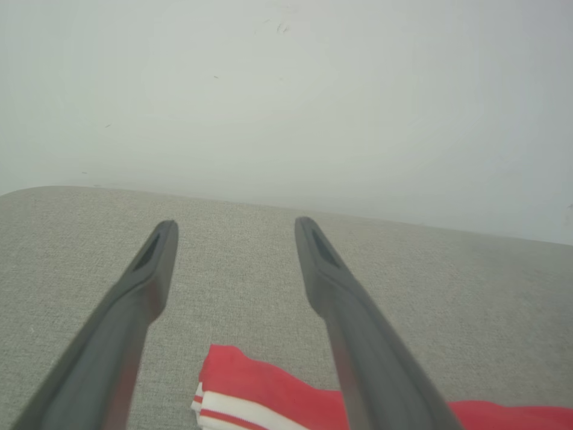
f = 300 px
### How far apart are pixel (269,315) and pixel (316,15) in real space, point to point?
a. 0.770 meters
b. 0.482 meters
b

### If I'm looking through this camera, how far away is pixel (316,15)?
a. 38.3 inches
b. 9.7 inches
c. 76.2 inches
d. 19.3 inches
d

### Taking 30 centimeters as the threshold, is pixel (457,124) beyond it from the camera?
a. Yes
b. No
a

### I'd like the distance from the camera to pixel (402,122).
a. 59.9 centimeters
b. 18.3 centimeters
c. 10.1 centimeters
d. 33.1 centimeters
a

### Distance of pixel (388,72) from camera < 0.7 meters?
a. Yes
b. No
a

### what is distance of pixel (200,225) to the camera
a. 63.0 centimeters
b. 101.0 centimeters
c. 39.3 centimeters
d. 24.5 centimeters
c

